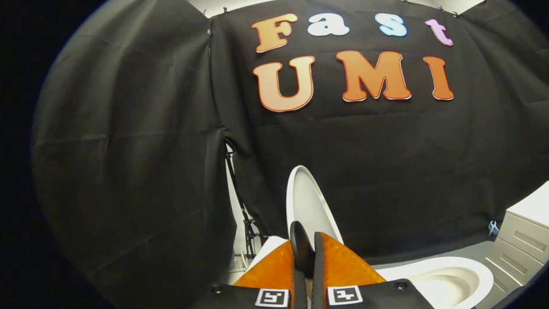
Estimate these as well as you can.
So how far away from us is the spot at pixel [283, 157] in this picture (m)? No need to be exact.
Answer:
1.16
Is the spot at pixel [348, 89] nearer to the camera than the spot at pixel [263, 98], or the other way round?
Answer:
spot at pixel [348, 89]
What's the distance from my viewpoint to the spot at pixel [382, 25] (m)? No need to be exact.
Answer:
0.81
